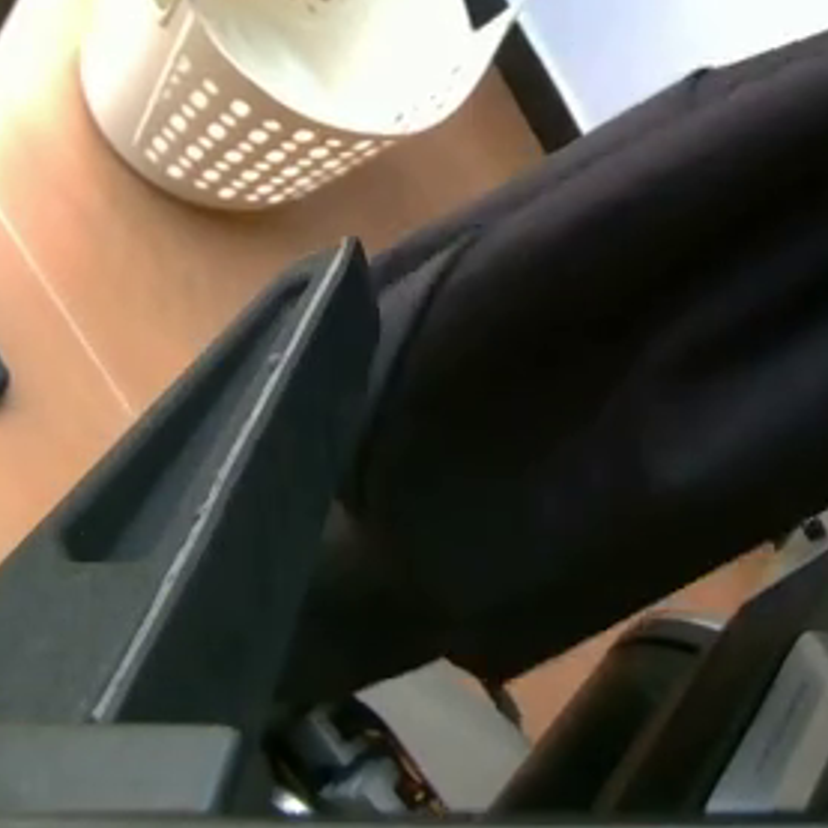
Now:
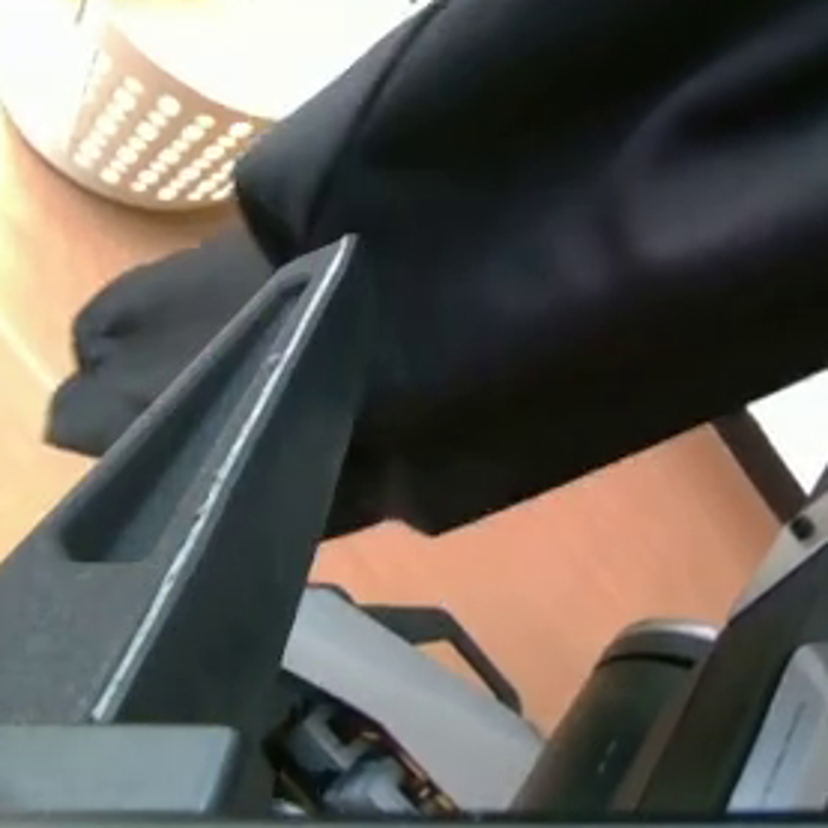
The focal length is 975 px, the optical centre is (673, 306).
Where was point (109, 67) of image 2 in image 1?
[188, 67]
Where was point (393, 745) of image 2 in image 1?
[394, 745]
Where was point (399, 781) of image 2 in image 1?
[395, 783]
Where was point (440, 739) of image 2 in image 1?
[441, 742]
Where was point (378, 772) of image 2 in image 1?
[376, 771]
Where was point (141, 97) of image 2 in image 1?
[215, 98]
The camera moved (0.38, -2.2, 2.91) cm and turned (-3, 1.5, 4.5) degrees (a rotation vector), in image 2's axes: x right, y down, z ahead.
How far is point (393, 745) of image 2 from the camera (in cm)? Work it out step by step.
In image 1: (394, 745)
Lens distortion: small
Corrected for the turn = (394, 745) rotated by (3, -1.5, -4.5) degrees = (406, 709)
Parallax in y = 709 − 745 = -36 px
Pixels from centre = 709 − 306 = 403 px
Depth = (focal length × move down − pixels from centre × move ahead) ÷ parallax = (975 × (-2.2) − 403 × 2.91) ÷ (-36) = (-2145 − 1172.73) ÷ (-36) = -3317.73 ÷ (-36) = 92.2 cm
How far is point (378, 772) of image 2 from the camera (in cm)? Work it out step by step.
In image 1: (376, 771)
Lens distortion: small
Corrected for the turn = (376, 771) rotated by (3, -1.5, -4.5) degrees = (390, 735)
Parallax in y = 735 − 772 = -37 px
Pixels from centre = 735 − 306 = 429 px
Depth = (focal length × move down − pixels from centre × move ahead) ÷ parallax = (975 × (-2.2) − 429 × 2.91) ÷ (-37) = (-2145 − 1248.39) ÷ (-37) = -3393.39 ÷ (-37) = 91.7 cm
